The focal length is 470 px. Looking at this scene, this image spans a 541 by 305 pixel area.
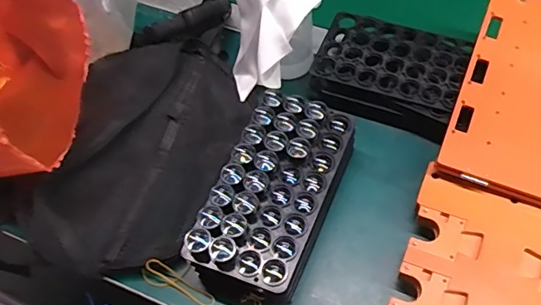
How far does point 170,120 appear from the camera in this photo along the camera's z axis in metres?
0.533

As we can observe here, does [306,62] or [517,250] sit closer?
[517,250]

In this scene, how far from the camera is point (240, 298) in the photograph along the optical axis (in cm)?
43.9

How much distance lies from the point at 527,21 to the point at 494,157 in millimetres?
167

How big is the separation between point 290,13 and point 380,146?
6.77 inches

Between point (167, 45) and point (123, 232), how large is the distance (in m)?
0.233

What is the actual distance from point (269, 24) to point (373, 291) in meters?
0.288

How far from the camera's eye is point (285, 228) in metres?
0.418

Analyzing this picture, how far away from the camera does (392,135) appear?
1.743 ft

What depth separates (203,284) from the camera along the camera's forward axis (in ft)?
1.484

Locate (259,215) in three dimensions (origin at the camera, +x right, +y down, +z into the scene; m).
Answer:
(-0.010, 0.058, 0.424)

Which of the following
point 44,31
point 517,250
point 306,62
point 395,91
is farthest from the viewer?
point 44,31

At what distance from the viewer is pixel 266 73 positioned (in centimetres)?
52.5

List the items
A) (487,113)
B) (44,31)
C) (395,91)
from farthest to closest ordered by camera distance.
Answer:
(44,31), (395,91), (487,113)

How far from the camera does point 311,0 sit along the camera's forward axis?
1.631 ft

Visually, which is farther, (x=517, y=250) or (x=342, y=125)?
(x=342, y=125)

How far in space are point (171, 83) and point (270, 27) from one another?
135mm

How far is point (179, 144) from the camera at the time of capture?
0.532 m

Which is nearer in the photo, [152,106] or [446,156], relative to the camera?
[446,156]

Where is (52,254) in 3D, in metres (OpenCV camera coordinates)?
(-0.213, 0.101, 0.468)

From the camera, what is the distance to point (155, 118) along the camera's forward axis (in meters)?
0.537

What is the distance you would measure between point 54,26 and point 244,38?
0.265 m

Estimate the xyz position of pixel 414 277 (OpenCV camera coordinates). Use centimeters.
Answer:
(12.9, 11.2, 40.0)
